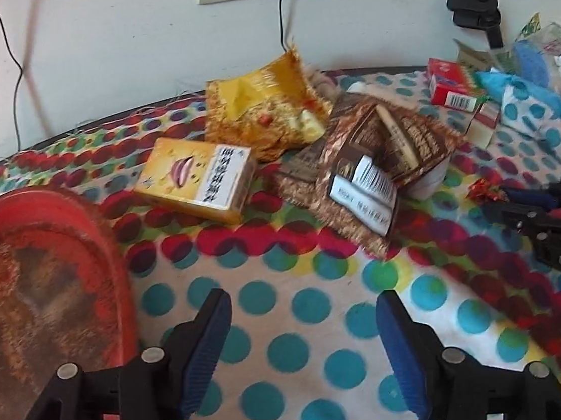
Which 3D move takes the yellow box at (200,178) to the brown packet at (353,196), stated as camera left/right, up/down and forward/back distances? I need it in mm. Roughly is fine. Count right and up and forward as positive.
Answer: 106, -15, -23
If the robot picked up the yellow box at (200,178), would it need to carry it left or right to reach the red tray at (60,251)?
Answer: left
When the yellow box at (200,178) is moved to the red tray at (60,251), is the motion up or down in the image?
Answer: down
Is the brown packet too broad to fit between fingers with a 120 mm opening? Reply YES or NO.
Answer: NO.
